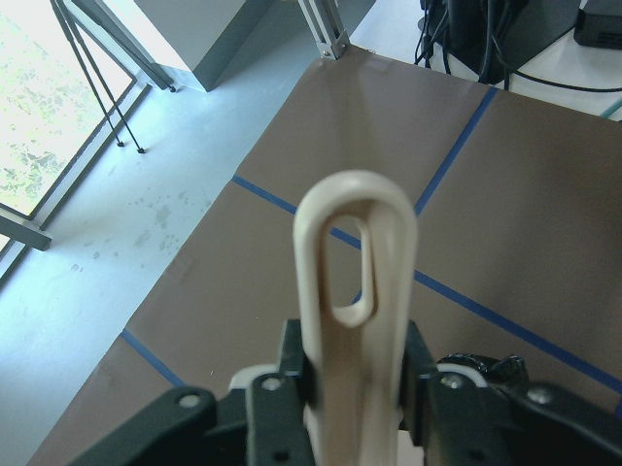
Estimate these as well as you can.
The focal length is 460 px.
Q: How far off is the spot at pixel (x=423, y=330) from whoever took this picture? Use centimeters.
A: About 43.8 centimeters from the camera.
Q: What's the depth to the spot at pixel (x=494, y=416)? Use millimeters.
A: Maybe 87 millimeters.
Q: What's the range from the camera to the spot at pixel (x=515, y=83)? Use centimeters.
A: The camera is 58.6 centimeters from the spot at pixel (x=515, y=83).
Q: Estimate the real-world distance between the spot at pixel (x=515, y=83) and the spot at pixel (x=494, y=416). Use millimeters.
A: The distance is about 592 millimeters.
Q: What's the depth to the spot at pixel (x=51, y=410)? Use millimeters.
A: The depth is 1519 millimeters.
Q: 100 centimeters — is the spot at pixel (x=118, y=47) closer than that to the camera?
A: No.
